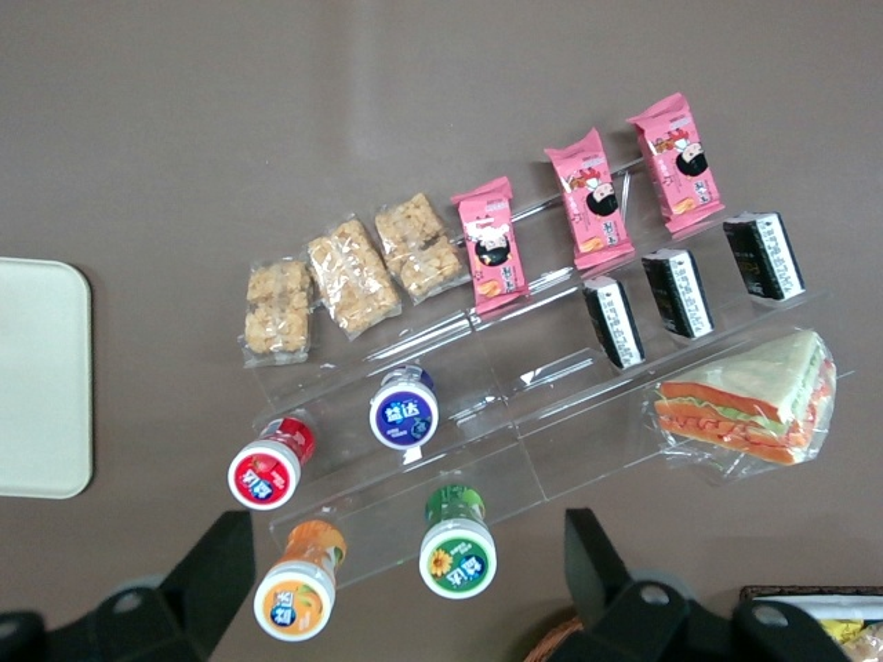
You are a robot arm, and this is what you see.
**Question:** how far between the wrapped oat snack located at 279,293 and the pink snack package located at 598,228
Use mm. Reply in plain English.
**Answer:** My estimate is 324 mm.

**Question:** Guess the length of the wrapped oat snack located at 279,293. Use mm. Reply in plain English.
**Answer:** Probably 110 mm.

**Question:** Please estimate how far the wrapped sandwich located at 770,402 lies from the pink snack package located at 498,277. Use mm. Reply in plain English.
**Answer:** About 255 mm apart.

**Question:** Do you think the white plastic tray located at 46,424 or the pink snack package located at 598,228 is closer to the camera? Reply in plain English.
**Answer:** The pink snack package, I think.

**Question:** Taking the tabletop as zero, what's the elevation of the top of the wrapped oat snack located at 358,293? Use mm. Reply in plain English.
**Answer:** It reaches 57 mm.

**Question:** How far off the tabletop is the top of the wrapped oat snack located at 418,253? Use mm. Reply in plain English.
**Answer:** It reaches 62 mm.

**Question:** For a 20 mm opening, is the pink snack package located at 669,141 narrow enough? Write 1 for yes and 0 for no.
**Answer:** 0

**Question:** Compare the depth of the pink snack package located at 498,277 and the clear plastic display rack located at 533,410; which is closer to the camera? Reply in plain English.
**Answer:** It looks like the pink snack package is nearer.

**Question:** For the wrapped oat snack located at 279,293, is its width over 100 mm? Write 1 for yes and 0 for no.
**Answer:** 0

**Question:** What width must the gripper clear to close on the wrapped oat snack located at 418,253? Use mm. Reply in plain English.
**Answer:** I'd estimate 67 mm.

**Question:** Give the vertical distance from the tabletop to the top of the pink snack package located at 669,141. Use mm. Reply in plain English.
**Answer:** Its top is 68 mm up.

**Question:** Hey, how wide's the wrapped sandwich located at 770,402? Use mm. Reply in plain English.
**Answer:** Looks like 122 mm.

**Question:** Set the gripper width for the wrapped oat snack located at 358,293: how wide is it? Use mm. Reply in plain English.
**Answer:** About 71 mm across.

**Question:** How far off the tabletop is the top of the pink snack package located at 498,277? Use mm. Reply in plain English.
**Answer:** It reaches 69 mm.

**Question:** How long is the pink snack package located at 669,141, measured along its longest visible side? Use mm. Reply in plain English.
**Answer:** Estimated 121 mm.

